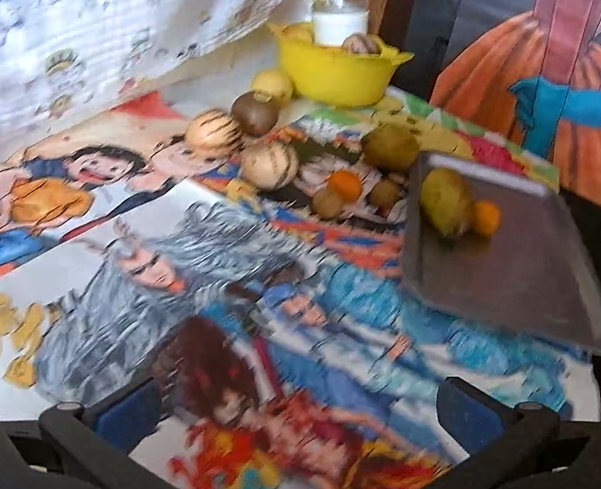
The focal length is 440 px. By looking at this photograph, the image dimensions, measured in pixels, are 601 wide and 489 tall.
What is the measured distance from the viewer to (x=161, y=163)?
1.312 ft

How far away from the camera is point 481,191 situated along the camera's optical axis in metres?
0.482

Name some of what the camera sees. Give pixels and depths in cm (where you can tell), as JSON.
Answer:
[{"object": "cartoon poster", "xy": [156, 273], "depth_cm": 26.9}, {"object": "larger brown fruit", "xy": [255, 113], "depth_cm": 46.3}, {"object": "lemon", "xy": [272, 85]}, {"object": "yellow bowl", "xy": [335, 72], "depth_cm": 56.1}, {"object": "green-yellow fruit", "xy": [444, 206], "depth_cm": 37.4}, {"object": "metal tray", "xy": [523, 273], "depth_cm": 36.7}]

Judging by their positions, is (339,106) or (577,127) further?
(577,127)

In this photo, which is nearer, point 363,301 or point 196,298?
point 196,298

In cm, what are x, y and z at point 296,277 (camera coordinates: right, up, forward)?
(-0.3, -2.3, 30.2)

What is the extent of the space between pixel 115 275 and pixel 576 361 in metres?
0.341

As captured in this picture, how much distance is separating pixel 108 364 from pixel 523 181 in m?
0.515

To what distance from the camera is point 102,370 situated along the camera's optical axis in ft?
0.649

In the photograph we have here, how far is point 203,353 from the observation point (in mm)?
228

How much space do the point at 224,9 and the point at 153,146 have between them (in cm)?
21.3

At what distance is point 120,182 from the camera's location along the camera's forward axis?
1.179 feet

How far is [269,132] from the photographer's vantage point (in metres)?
0.499

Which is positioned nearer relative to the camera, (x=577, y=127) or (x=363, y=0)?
(x=363, y=0)

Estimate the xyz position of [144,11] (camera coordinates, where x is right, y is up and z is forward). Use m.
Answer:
(-0.149, 0.227, 0.356)

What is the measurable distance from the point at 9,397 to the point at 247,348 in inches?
5.31

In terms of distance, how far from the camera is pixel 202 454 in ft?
0.586

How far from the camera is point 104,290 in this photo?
24.4 cm
